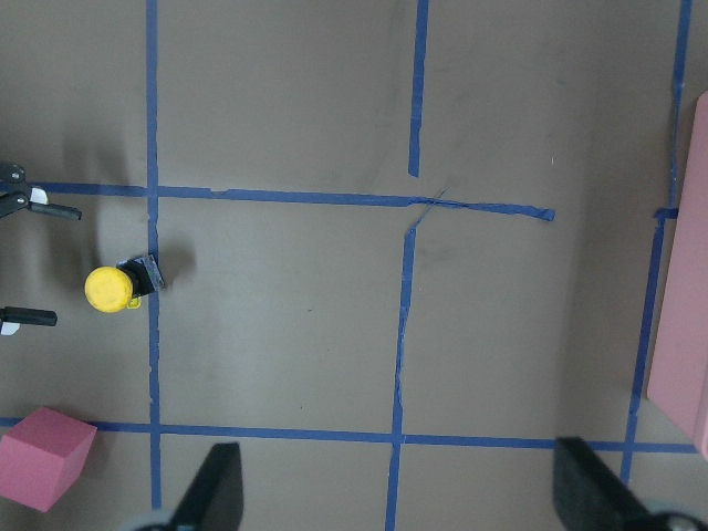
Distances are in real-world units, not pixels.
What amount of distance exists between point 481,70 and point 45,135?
0.404 meters

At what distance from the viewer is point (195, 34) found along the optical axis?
0.459 metres

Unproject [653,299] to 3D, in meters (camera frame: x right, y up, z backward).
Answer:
(0.289, -0.031, -0.497)

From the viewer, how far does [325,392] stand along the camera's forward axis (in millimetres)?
512

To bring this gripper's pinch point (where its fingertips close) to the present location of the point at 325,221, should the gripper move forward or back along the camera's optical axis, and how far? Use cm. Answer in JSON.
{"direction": "forward", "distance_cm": 32.5}

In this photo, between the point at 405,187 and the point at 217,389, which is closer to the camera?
the point at 405,187

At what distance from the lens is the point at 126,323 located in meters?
0.501

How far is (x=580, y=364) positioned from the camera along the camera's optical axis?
1.664ft

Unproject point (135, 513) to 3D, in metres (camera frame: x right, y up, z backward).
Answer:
(-0.229, -0.257, -0.533)

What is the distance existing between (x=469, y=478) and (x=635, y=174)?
1.114ft

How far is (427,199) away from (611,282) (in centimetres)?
19.6

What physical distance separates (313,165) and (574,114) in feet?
0.801

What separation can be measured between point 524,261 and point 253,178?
26.8 cm

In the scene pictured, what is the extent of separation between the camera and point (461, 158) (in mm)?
477

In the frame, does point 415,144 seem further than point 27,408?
No

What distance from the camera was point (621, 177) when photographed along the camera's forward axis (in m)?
0.479

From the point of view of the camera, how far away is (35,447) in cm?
45.2

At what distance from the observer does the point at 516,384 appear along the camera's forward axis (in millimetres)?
510

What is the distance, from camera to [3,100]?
0.468m

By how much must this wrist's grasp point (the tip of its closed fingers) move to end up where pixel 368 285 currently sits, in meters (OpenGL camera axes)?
(0.001, 0.040, -0.335)

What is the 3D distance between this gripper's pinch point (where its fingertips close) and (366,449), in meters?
0.383

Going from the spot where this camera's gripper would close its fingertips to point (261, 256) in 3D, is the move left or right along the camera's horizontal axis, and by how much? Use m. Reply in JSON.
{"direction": "left", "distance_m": 0.102}

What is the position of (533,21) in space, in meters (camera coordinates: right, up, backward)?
(0.159, 0.220, -0.457)

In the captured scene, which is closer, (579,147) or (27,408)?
(579,147)
